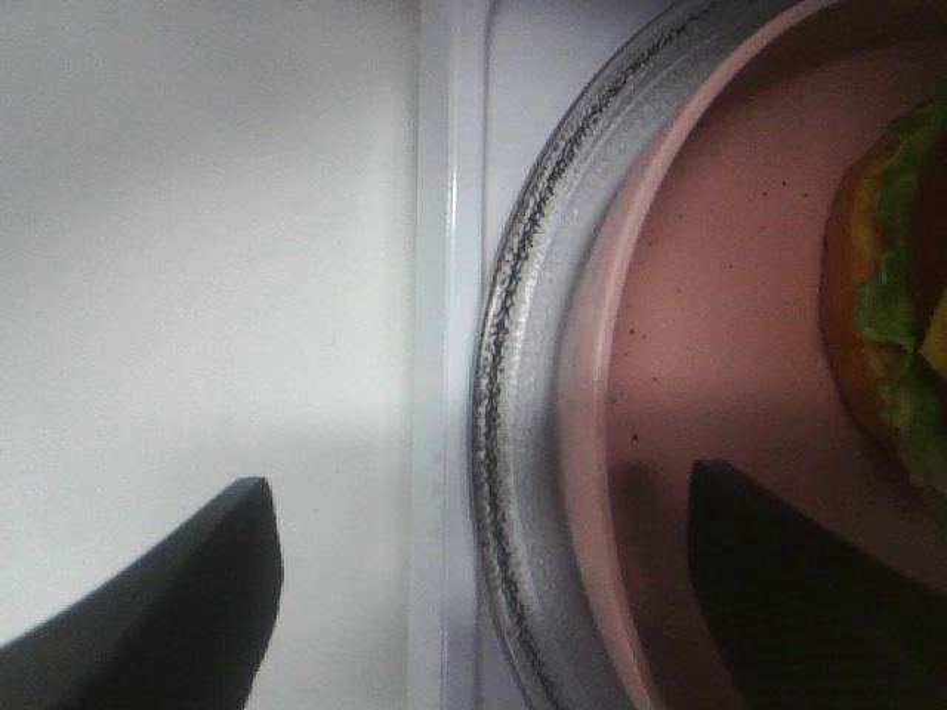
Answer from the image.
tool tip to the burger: 12cm
